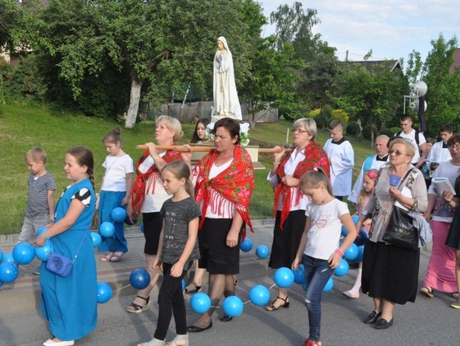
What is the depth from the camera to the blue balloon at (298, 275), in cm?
597.3
